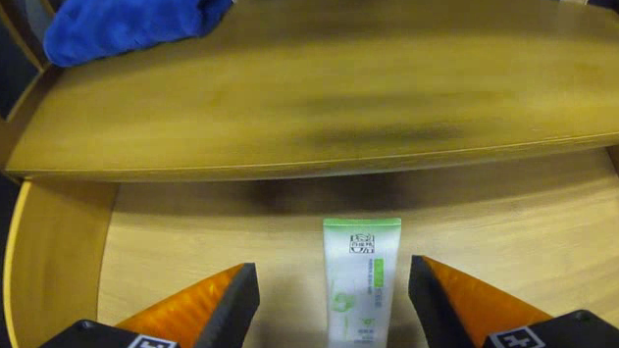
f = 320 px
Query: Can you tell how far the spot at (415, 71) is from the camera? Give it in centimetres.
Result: 17.9
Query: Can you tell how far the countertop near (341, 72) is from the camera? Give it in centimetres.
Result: 18.7
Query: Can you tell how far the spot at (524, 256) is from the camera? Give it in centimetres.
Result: 20.3
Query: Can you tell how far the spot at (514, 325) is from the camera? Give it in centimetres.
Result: 8.0
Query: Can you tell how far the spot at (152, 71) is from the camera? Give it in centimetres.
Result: 21.7
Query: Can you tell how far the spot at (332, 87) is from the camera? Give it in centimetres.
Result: 18.1
